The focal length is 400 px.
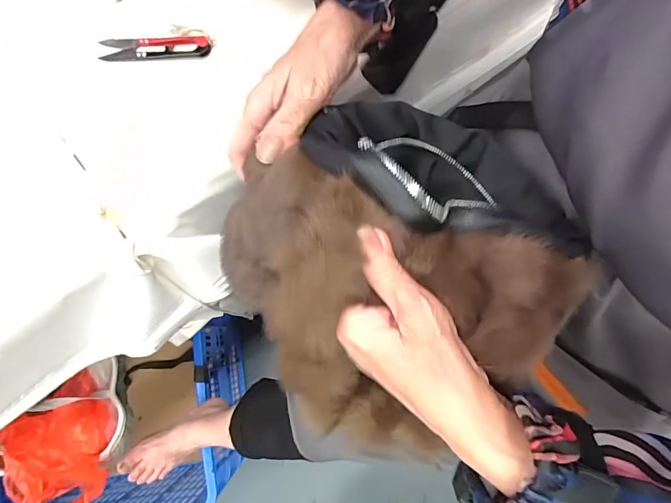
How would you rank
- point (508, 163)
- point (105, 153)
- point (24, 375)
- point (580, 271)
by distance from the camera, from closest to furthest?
point (580, 271)
point (508, 163)
point (105, 153)
point (24, 375)

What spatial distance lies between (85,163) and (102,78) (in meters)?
0.083

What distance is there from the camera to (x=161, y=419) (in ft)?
3.508

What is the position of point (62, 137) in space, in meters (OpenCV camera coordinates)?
(-0.263, -0.110, 0.387)

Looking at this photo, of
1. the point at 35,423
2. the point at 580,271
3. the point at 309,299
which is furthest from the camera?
the point at 35,423

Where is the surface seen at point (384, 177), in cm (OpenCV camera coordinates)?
(2.8, -4.2, 22.7)

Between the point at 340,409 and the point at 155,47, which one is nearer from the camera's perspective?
the point at 340,409

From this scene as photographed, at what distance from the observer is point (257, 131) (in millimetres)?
263

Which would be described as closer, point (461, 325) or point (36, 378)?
point (461, 325)

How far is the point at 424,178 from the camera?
27.5cm

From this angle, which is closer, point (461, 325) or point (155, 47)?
point (461, 325)

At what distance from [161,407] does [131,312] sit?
2.648 ft

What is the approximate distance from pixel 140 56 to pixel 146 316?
0.257 meters

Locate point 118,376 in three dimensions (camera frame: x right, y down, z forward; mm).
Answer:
(-362, 209, 669)

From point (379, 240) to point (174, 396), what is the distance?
1.068 meters

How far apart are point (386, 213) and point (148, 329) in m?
0.335

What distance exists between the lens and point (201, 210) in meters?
0.376

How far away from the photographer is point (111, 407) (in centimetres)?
64.1

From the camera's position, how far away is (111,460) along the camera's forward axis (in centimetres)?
62.5

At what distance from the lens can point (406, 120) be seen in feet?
0.927

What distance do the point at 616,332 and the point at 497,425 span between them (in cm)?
16.1

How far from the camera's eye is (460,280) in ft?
0.738

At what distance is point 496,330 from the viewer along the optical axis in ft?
0.704
